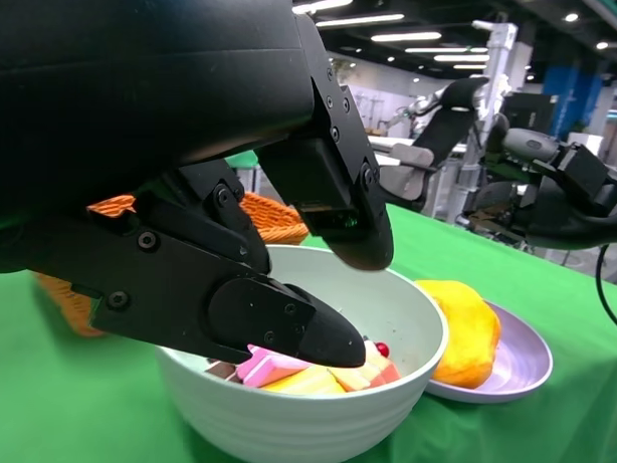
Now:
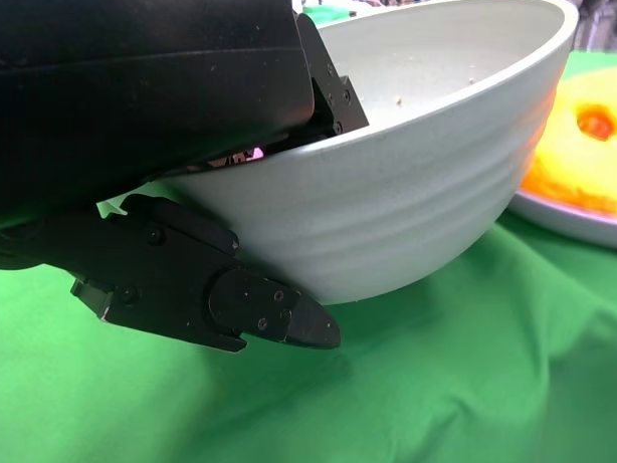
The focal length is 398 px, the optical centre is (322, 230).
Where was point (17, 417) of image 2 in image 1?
out of view
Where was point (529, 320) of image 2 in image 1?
[385, 448]
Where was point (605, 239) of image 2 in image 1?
[429, 391]
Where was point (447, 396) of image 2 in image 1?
out of view
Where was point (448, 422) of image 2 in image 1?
out of view
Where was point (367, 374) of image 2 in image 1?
out of view
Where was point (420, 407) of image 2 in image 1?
out of view
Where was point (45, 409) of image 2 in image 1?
out of view
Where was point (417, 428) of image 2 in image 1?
out of view
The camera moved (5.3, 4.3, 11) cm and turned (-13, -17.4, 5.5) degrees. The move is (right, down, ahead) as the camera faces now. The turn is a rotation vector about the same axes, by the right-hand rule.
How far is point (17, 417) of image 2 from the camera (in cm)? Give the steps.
Same point in image 1: out of view, so can't triangulate
Depth by eye ≈ 14.0 cm
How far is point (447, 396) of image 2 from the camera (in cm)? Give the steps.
Same point in image 1: out of view, so can't triangulate
Depth by eye ≈ 14.3 cm
